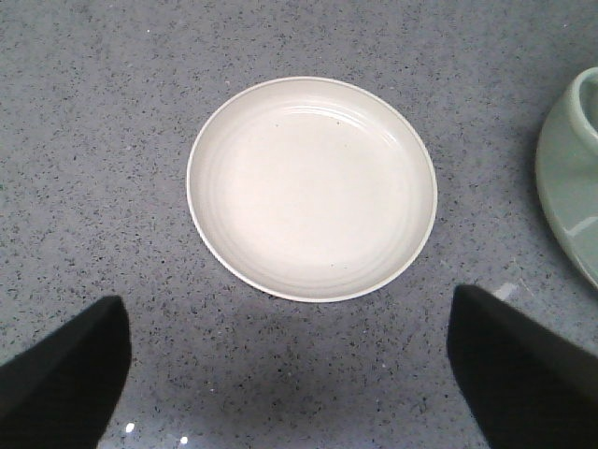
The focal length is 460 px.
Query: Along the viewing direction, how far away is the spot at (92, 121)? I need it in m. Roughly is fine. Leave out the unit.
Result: 0.41
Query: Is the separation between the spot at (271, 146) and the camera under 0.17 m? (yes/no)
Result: No
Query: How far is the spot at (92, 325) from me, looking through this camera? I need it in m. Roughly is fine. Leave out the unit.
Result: 0.10
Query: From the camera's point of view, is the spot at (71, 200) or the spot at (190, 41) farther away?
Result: spot at (190, 41)
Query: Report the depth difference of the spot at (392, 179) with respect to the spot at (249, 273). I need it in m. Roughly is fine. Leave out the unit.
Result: 0.05
